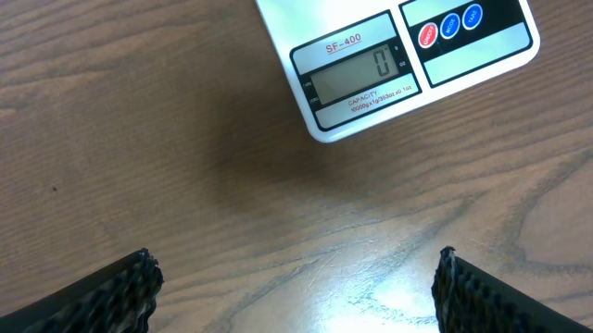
gripper-frame offset to the scale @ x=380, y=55:
5.1 cm right / 5.2 cm up / 12.6 cm forward.
